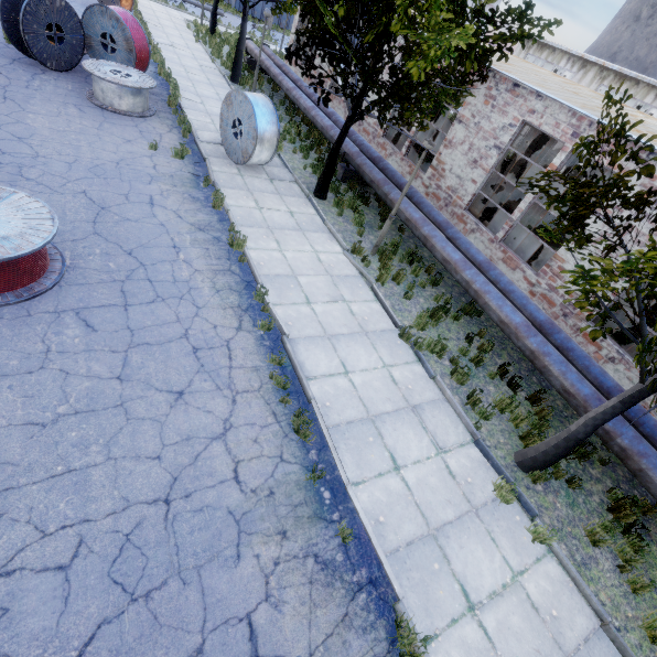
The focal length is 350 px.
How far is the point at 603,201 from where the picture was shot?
16.9 ft

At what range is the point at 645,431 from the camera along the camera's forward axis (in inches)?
284

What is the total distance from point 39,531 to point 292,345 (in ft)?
14.5

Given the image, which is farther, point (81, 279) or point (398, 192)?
point (398, 192)

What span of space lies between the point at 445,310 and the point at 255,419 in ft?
20.7

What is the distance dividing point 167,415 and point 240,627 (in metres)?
2.80

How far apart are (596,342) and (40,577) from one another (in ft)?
40.4

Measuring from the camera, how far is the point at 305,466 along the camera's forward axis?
17.5ft

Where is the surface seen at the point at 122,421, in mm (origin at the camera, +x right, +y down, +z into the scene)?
(-2873, 1300, 4868)

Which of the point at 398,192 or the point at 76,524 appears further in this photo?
the point at 398,192

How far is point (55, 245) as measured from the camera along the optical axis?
6.58 m

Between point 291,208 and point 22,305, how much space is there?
7.41 m

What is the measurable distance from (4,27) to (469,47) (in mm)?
13772

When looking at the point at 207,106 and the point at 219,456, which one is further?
the point at 207,106

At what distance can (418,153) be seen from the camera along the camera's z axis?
54.4 ft

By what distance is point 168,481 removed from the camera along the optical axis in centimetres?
455

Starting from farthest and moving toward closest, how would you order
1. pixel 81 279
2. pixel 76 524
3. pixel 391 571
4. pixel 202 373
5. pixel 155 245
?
pixel 155 245
pixel 81 279
pixel 202 373
pixel 391 571
pixel 76 524

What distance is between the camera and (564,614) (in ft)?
17.0

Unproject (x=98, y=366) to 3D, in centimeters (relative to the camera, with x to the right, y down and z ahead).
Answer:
(-349, 58, 530)

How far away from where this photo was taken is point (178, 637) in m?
3.58

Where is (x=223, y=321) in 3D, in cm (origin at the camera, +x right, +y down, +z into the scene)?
(-204, -14, 680)

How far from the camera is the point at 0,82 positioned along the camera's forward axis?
402 inches

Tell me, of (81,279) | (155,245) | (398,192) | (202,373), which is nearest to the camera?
(202,373)
